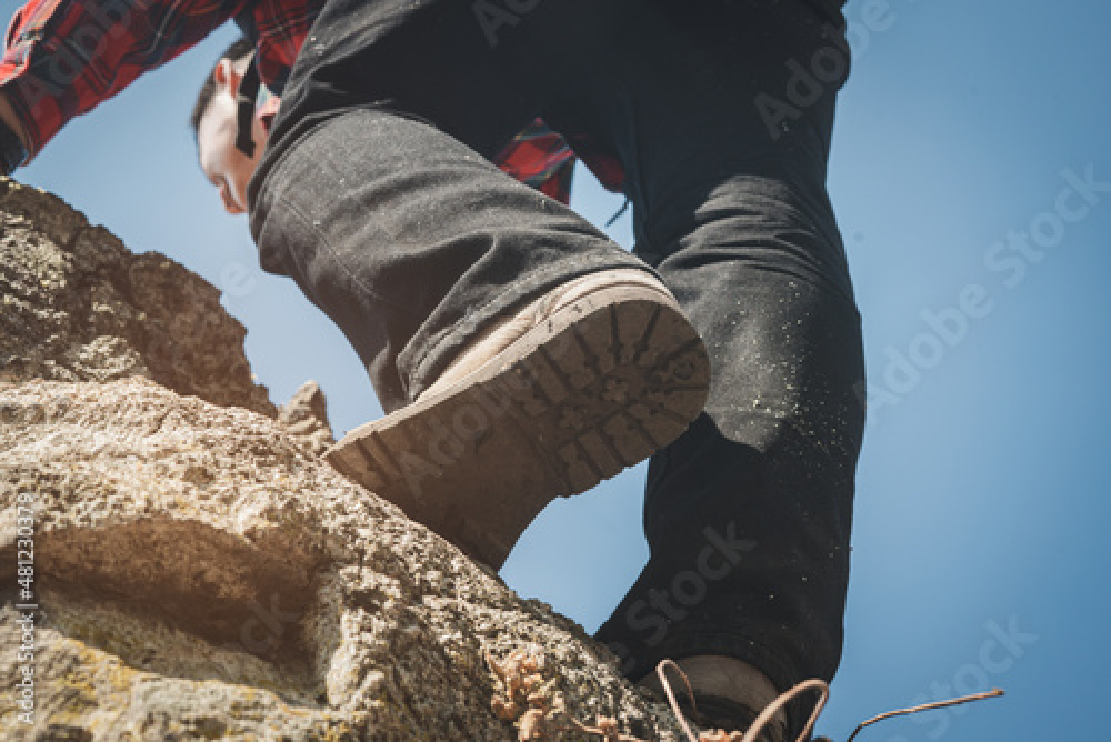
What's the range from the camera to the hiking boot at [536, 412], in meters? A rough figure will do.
It's about 0.87 meters away.

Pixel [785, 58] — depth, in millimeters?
I'd say 1089 millimeters.

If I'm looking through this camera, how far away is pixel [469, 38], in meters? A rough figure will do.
Close to 1.01 meters.

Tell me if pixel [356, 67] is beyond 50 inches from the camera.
no

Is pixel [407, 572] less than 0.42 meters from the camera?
no

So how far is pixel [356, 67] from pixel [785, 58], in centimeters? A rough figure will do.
Close to 31 centimeters.

